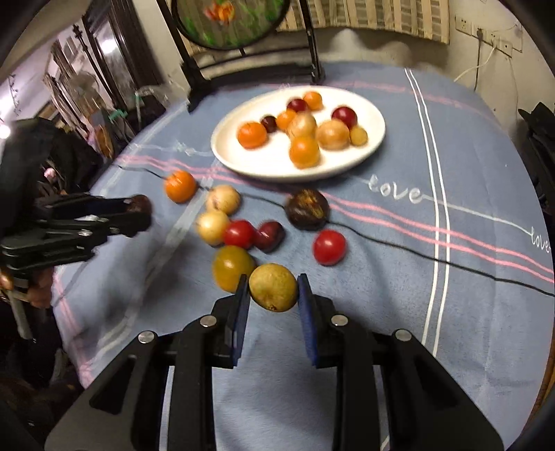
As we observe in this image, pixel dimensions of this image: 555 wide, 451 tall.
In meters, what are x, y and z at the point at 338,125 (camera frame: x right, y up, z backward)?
(0.081, 0.130, -0.243)

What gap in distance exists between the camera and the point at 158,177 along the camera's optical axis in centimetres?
33.8

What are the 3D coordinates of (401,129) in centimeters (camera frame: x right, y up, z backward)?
(19.3, 14.8, -25.8)

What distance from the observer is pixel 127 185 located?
14.08 inches

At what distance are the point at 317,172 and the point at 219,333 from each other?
179mm

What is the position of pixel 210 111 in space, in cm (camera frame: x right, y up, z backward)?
(-15.5, 27.2, -43.8)

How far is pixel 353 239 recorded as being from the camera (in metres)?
0.194

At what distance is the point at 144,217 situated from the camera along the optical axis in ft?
0.526

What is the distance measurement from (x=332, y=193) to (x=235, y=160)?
144mm

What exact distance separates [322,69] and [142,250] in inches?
20.63

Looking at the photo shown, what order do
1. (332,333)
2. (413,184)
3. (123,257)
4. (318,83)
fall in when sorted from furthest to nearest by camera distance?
(318,83) → (123,257) → (413,184) → (332,333)

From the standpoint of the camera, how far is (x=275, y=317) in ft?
0.570

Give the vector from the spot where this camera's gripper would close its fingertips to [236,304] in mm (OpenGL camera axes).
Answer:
(-19, 1, 38)

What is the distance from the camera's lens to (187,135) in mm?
396

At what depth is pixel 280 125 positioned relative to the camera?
0.966ft

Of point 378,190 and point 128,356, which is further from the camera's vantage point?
point 378,190

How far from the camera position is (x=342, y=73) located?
0.412 meters

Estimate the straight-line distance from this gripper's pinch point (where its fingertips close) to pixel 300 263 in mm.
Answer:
72

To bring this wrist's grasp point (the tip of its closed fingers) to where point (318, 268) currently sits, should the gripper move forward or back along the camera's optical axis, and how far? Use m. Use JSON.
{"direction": "forward", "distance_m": 0.061}

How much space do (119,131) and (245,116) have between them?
2.011 meters

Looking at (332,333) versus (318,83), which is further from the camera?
(318,83)

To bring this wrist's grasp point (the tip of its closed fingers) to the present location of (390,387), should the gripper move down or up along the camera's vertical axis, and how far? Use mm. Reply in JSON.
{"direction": "down", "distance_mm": 21}

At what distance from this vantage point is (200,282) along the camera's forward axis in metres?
0.211

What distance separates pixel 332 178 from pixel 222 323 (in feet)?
0.691

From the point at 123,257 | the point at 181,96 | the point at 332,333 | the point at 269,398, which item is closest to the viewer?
the point at 332,333

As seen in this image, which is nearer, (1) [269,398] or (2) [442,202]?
(1) [269,398]

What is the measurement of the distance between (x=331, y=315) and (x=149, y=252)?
0.834 ft
